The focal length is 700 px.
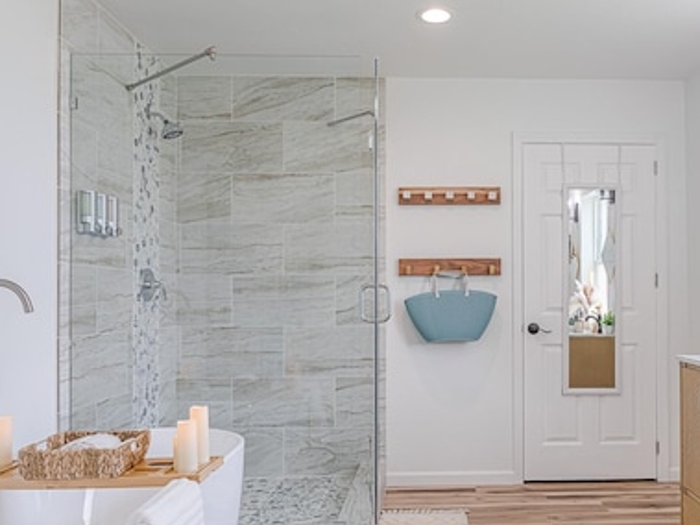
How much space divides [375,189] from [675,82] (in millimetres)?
2077

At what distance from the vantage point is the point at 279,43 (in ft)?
12.3

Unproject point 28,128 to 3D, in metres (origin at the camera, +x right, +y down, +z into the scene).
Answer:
(-1.19, -0.50, 2.82)

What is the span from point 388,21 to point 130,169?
145cm

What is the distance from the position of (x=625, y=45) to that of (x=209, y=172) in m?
2.27

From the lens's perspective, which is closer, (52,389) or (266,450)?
(52,389)

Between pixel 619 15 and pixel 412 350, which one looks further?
pixel 412 350

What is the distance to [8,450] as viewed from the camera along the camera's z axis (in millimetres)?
2293

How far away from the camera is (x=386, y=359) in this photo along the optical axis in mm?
4218

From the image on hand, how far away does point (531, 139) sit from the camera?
419 cm

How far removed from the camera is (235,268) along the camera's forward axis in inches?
146

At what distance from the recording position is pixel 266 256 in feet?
12.1

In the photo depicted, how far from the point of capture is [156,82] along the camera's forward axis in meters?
3.72

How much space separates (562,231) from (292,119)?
1744 millimetres

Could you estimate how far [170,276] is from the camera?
379 cm

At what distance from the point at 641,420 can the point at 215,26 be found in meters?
3.27

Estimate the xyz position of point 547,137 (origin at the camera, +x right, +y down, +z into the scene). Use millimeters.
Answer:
(1210, -763, 4177)

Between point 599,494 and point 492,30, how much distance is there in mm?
2621

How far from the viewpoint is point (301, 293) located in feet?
12.0

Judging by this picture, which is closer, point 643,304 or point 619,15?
point 619,15

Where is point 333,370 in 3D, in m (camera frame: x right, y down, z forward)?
(-0.08, 0.56, 3.65)
